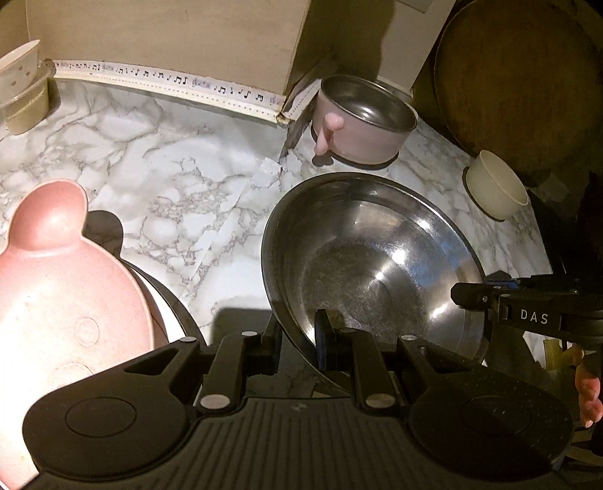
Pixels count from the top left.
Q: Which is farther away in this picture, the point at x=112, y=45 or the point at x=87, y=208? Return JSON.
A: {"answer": "point at x=112, y=45"}
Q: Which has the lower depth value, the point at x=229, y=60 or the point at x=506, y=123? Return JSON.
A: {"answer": "point at x=229, y=60"}
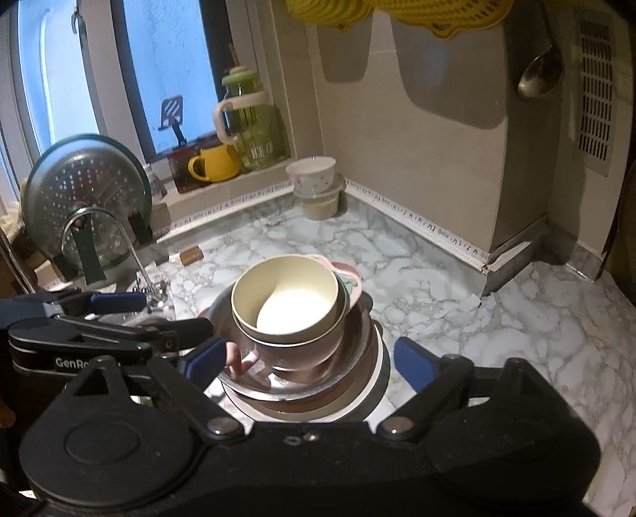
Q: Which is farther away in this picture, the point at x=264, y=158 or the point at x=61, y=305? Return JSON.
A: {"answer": "point at x=264, y=158"}
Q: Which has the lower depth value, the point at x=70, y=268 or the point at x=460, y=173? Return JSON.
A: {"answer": "point at x=460, y=173"}
